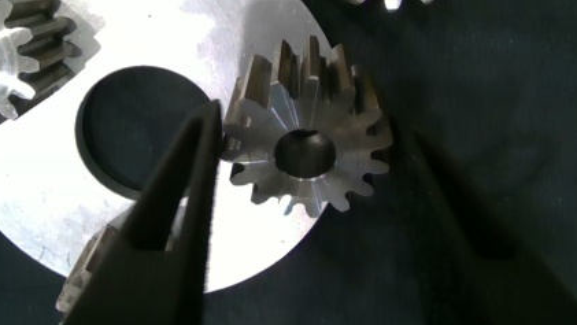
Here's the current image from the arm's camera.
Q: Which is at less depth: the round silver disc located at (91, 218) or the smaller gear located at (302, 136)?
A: the smaller gear
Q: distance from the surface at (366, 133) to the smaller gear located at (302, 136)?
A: around 1.6cm
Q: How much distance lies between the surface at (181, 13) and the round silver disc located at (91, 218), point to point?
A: around 8.3cm
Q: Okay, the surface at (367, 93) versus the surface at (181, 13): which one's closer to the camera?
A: the surface at (367, 93)
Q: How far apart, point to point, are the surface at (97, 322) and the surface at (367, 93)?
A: around 7.7cm
